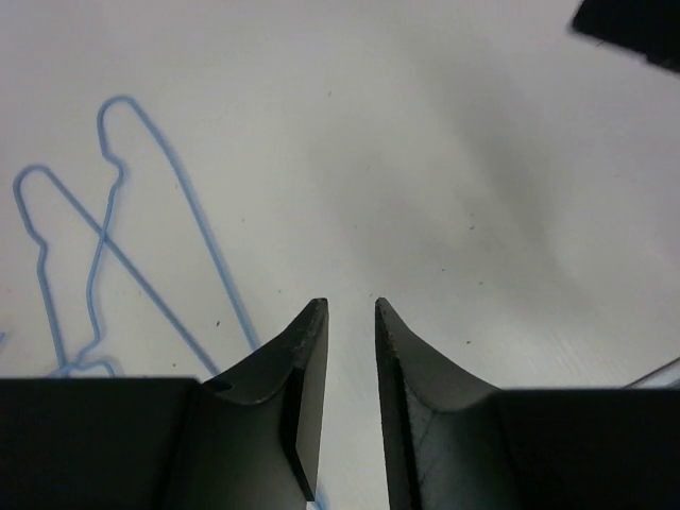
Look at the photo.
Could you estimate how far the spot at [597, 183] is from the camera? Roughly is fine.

about 32 centimetres

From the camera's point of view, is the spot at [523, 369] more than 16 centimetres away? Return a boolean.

true

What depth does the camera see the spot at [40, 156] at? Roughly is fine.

about 36 centimetres

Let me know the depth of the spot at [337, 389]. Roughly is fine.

about 32 centimetres

